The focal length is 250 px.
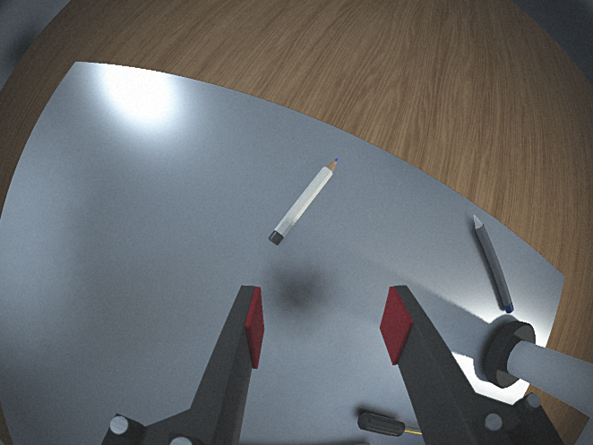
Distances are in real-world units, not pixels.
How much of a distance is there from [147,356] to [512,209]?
153.9 cm

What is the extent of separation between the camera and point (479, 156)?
98.9 cm

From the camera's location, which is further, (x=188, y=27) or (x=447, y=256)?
(x=188, y=27)

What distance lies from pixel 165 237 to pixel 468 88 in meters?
1.639

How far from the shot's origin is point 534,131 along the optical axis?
41.14 inches

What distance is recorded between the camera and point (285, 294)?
0.209 m

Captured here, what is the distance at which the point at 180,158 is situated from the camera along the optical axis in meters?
0.224

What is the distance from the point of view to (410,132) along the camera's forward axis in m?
0.989

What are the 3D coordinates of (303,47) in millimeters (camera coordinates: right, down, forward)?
(30, -905, 1047)

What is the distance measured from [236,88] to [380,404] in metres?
1.205

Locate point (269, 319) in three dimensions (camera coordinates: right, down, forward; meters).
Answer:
(-0.025, 0.086, 0.205)

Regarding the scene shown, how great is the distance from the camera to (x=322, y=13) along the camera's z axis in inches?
43.28

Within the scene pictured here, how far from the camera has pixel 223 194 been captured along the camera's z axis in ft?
0.721

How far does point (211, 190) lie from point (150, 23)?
1.869 meters

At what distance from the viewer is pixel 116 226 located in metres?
0.213

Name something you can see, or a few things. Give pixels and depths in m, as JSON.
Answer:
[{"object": "marker", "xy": [494, 265], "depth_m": 0.206}, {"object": "pencil", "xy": [302, 203], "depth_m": 0.209}, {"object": "screwdriver", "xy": [383, 425], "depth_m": 0.172}]

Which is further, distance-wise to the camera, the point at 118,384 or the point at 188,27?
the point at 188,27
